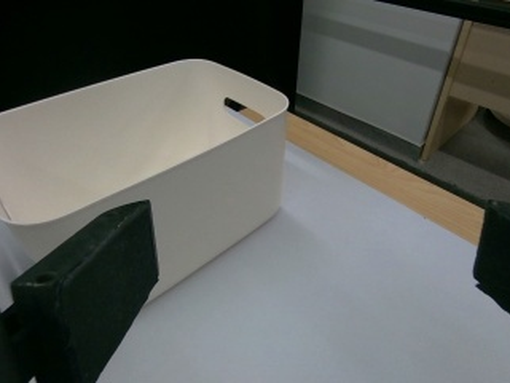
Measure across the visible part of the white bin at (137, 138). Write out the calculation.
Physical span ≈ 23.0 cm
Edges: (8, 225), (285, 144)
Span in the image = √((285 - 8)² + (225 - 144)²) = 289 px
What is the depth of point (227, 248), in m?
0.378
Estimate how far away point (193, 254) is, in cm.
33.7
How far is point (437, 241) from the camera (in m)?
0.402
